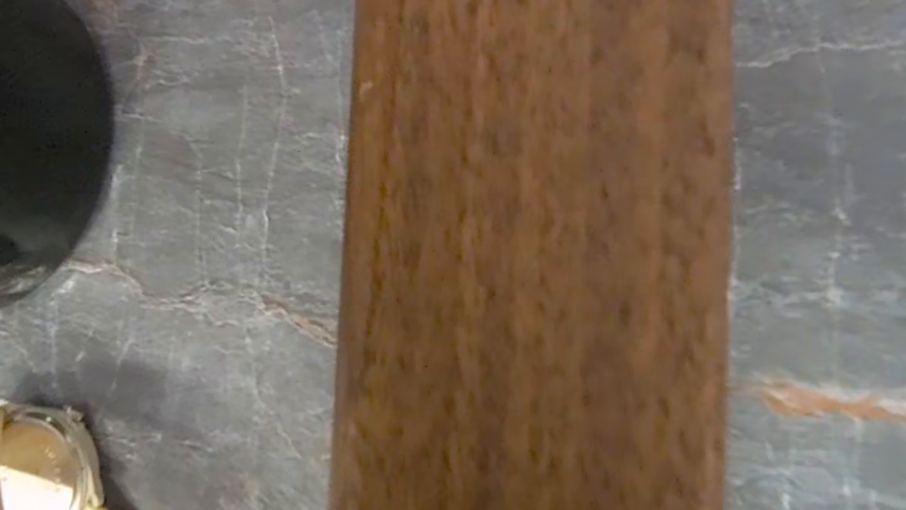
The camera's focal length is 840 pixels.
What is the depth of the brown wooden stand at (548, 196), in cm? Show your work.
Actual size ≈ 4.7 cm
Endpoints: (346, 193), (731, 200)
Size in pixels = √((731 − 346)² + (200 − 193)²) = 385 px
Distance from the camera = focal length × actual size / size in pixels = 840 × 4.7 / 385 = 10.3 cm
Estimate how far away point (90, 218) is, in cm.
22.4
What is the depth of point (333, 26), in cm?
20.9
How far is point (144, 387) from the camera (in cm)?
21.7
